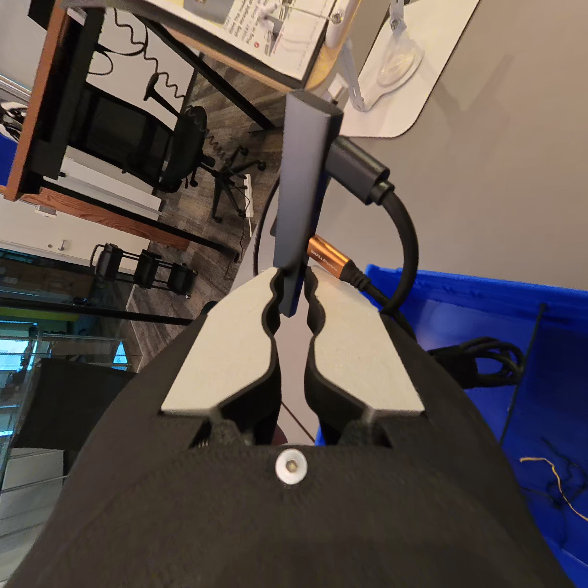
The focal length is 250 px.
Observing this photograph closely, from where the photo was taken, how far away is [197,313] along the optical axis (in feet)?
7.32

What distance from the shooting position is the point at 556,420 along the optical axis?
23.2 cm

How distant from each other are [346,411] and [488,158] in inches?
15.20

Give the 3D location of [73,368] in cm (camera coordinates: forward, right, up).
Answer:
(74.2, -64.6, -21.9)

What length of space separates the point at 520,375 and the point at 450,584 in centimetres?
18.8

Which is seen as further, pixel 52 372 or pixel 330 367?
pixel 52 372

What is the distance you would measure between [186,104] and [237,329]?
487.2 cm

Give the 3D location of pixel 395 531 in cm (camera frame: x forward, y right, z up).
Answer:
(4.2, 1.7, -3.9)

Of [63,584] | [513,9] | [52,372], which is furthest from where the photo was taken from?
[52,372]

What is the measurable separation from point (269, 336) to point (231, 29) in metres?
0.40

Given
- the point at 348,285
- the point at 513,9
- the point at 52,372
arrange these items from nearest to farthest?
the point at 348,285 < the point at 513,9 < the point at 52,372

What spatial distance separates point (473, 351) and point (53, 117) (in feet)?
5.64

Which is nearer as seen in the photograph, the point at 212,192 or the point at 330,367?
the point at 330,367

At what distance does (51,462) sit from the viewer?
3.90m

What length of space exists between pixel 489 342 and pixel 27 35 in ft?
15.77

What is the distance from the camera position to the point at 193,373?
72 millimetres

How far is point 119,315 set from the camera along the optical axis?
1481 mm

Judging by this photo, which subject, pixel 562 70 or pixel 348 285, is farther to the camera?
pixel 562 70

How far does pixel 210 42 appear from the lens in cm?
30.3

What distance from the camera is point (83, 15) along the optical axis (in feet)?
3.46

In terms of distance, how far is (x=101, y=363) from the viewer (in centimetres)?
316.7

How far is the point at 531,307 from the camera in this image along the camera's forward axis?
0.22m

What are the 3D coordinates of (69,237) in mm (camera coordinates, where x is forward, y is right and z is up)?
(3112, -2785, 692)
